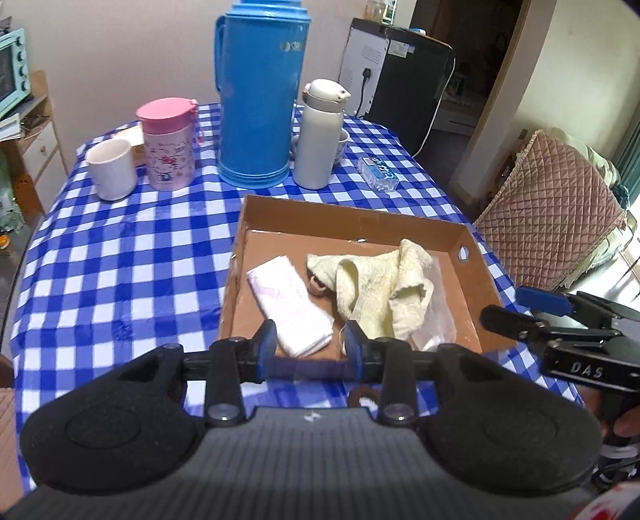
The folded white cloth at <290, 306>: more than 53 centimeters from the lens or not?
No.
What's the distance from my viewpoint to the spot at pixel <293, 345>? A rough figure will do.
~30 centimeters.
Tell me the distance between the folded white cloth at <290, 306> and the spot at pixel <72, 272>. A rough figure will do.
~31 centimeters.
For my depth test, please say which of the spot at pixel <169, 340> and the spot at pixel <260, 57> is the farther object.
The spot at pixel <260, 57>.
